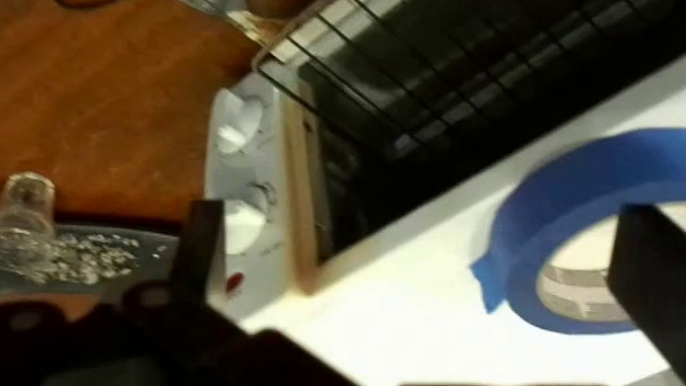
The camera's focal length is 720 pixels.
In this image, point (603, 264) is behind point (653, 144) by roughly 74 millimetres.
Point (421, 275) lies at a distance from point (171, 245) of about 326 millimetres.
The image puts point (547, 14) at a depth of 442 millimetres.
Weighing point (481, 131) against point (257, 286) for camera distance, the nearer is point (257, 286).
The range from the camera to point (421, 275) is 341 millimetres.
